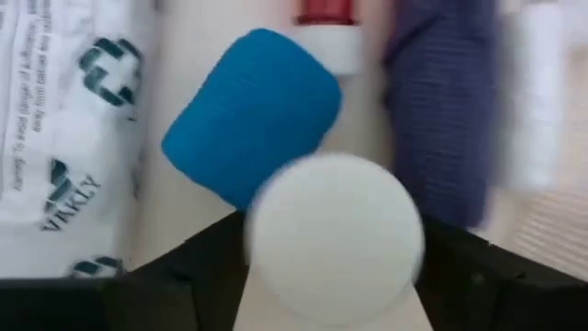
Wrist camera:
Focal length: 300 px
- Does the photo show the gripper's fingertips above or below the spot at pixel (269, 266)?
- Above.
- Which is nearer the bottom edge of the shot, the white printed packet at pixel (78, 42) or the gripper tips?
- The gripper tips.
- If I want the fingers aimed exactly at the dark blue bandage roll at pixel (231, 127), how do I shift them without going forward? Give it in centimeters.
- 3.0 centimetres to the left; 3.5 centimetres up.
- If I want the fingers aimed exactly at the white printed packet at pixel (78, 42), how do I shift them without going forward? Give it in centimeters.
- 8.1 centimetres to the left; 6.0 centimetres up.
